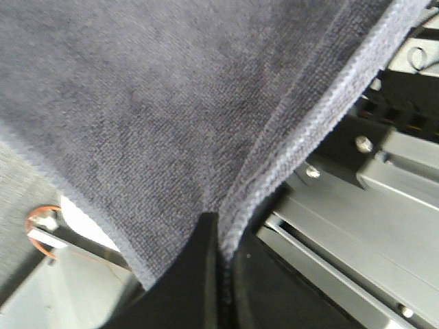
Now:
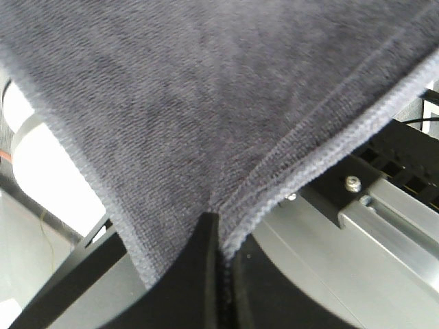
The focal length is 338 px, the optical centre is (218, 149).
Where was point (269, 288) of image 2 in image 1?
on the gripper
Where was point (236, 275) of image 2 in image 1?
on the gripper
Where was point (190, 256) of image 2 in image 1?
on the gripper
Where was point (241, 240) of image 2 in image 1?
on the gripper
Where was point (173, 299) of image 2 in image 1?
on the gripper
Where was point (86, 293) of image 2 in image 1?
hidden
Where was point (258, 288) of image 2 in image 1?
on the gripper
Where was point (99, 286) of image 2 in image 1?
hidden
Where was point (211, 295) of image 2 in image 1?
on the gripper
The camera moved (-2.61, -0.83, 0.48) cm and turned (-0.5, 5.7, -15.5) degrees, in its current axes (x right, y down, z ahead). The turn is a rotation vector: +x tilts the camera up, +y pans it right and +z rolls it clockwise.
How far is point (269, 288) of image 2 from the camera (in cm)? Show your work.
In image 1: it moves with the camera, so can't triangulate
Depth by eye ~ 7.3 cm
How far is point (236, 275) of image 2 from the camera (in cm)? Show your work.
In image 1: it moves with the camera, so can't triangulate
Depth by eye ~ 8.0 cm
